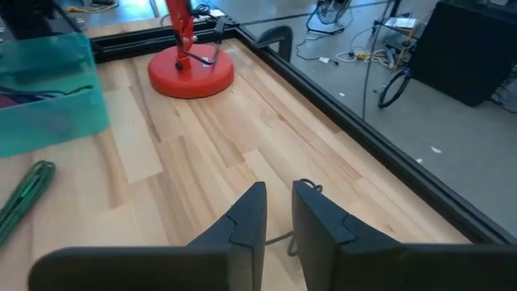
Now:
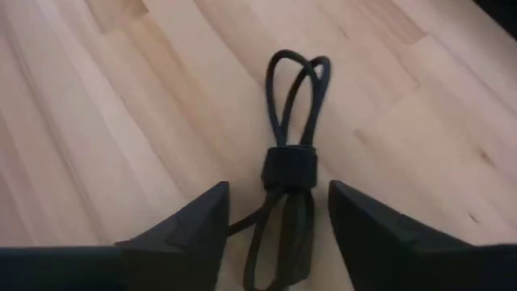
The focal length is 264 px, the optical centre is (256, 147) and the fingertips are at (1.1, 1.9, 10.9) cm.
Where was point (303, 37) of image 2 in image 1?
[309, 174]
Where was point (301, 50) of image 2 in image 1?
[310, 179]
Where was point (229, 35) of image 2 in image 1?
[279, 171]
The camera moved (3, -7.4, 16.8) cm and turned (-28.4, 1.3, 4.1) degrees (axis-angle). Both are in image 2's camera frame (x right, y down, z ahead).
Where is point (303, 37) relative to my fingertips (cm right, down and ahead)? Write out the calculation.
In image 1: (309, 174)
Lens distortion: small
With the camera's turn undone = (309, 174) rotated by (28.4, -1.3, -4.1) degrees = (304, 33)
Disparity in y = 33 - 37 = -4 px, too small to triangulate
Estimated depth ~ 13.8 cm
Right of the camera = (x - centre x) * depth / focal length = (303 - 256) * 13.8 / 264 = 2.5 cm
Down from the camera = (y - centre y) * depth / focal length = (37 - 147) * 13.8 / 264 = -5.8 cm
From the fingertips = (right, down, depth) - fingertips = (2.5, -5.8, 13.8) - (1.1, 1.9, 10.9) = (1.4, -7.7, 2.9) cm
Would closing now pinch that exact spot? no
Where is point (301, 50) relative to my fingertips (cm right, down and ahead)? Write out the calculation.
In image 1: (310, 179)
Lens distortion: small
With the camera's turn undone = (310, 179) rotated by (28.4, -1.3, -4.1) degrees = (305, 39)
Disparity in y = 39 - 50 = -11 px
Pixels from centre = 39 - 147 = -108 px
Depth = (focal length * move down - pixels from centre * move ahead) / disparity = (264 * (-7.4) - (-108) * 16.8) / (-11) = (-1953.6 - (-1814.4)) / (-11) = -139.2 / (-11) = 12.7 cm
Right of the camera = (x - centre x) * depth / focal length = (301 - 256) * 12.7 / 264 = 2.2 cm
Down from the camera = (y - centre y) * depth / focal length = (50 - 147) * 12.7 / 264 = -4.7 cm
From the fingertips = (right, down, depth) - fingertips = (2.2, -4.7, 12.7) - (1.1, 1.9, 10.9) = (1.1, -6.6, 1.8) cm
Would closing now pinch that exact spot? no
